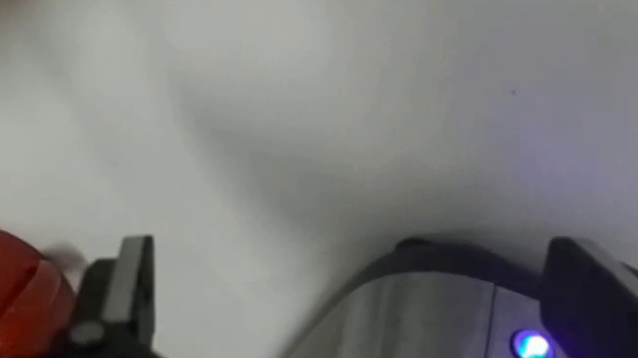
- Now determine: the spot at (320, 234) or the spot at (602, 138), which is farther from the camera?
- That's the spot at (320, 234).
- What's the depth to the lit button @ (532, 347)?
- 0.20 m, roughly.
- Is the spot at (435, 13) or the spot at (584, 288) the nearer one?
- The spot at (584, 288) is nearer.
- How far off is the toaster @ (385, 345) from whoever took this picture?
- It's roughly 0.21 m from the lens.
- How far away from the viewer does the spot at (559, 13) sit?
- 0.19 m or so.
- If I drew a straight line from the toaster @ (385, 345) to the lit button @ (532, 347), how long would it be?
- That's roughly 0.04 m.
